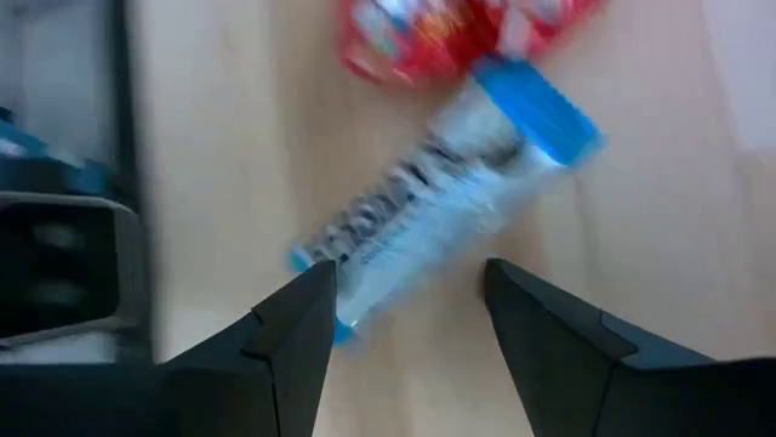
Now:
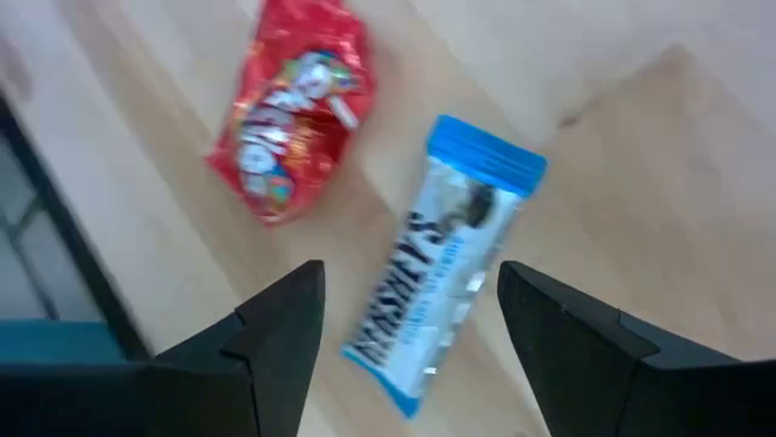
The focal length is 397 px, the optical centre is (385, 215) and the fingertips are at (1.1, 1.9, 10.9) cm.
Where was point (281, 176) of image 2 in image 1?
[401, 33]
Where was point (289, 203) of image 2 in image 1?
[398, 67]
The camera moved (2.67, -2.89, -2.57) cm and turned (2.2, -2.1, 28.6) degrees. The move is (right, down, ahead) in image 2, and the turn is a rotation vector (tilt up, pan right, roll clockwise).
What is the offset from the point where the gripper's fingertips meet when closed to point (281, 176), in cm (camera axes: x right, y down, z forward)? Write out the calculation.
Same point in image 1: (401, 33)
Lens distortion: small
Corrected for the turn = (401, 33) rotated by (-2.2, 2.1, -28.6) degrees = (331, 62)
Parallax in y = 62 - 176 = -114 px
Pixels from centre = 62 - 215 = -153 px
Depth = (focal length * move down - pixels from centre * move ahead) / parallax = (397 * (-2.89) - (-153) * (-2.57)) / (-114) = (-1147.33 - 393.21) / (-114) = -1540.54 / (-114) = 13.5 cm
Right of the camera = (x - centre x) * depth / focal length = (281 - 385) * 13.5 / 397 = -3.5 cm
Down from the camera = (y - centre y) * depth / focal length = (176 - 215) * 13.5 / 397 = -1.3 cm
From the fingertips = (right, down, depth) - fingertips = (-3.5, -1.3, 13.5) - (1.1, 1.9, 10.9) = (-4.6, -3.2, 2.6) cm
Between the fingers? no
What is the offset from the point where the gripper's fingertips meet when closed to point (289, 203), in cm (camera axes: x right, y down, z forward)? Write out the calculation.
Same point in image 1: (398, 67)
Lens distortion: small
Corrected for the turn = (398, 67) rotated by (-2.2, 2.1, -28.6) degrees = (344, 92)
Parallax in y = 92 - 203 = -111 px
Pixels from centre = 92 - 215 = -123 px
Depth = (focal length * move down - pixels from centre * move ahead) / parallax = (397 * (-2.89) - (-123) * (-2.57)) / (-111) = (-1147.33 - 316.11) / (-111) = -1463.44 / (-111) = 13.2 cm
Right of the camera = (x - centre x) * depth / focal length = (289 - 385) * 13.2 / 397 = -3.2 cm
Down from the camera = (y - centre y) * depth / focal length = (203 - 215) * 13.2 / 397 = -0.4 cm
From the fingertips = (right, down, depth) - fingertips = (-3.2, -0.4, 13.2) - (1.1, 1.9, 10.9) = (-4.3, -2.3, 2.3) cm
Between the fingers? no
